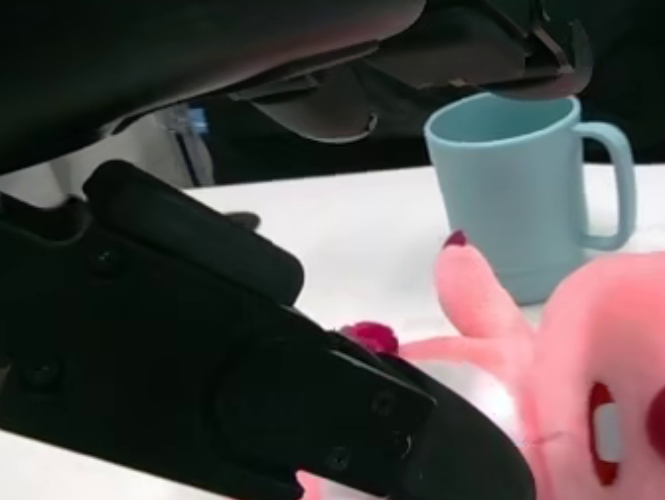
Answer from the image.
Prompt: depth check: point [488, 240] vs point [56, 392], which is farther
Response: point [488, 240]

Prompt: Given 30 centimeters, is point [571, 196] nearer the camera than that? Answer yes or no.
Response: No

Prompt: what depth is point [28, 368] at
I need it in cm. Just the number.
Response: 9.1

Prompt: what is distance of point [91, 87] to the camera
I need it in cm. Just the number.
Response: 7.0

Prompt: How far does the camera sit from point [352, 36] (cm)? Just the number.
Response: 8.6

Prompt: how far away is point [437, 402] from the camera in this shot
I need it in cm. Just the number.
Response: 11.0

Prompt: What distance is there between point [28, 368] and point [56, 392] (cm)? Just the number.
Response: 0.4

